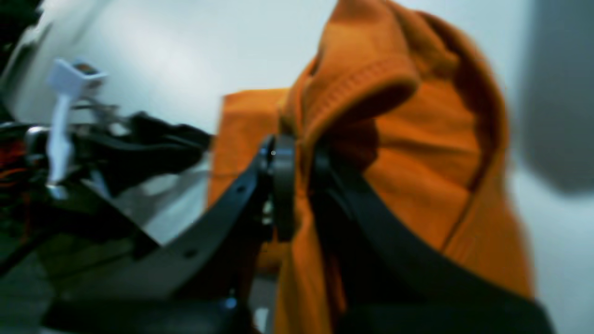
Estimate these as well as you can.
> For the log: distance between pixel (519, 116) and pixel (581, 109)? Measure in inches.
1.3
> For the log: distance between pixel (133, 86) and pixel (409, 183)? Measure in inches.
17.5
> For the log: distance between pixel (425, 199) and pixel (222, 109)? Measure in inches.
9.0
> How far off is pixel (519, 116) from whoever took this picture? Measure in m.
0.172
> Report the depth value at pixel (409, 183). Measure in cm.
16.9
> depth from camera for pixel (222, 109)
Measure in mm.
293
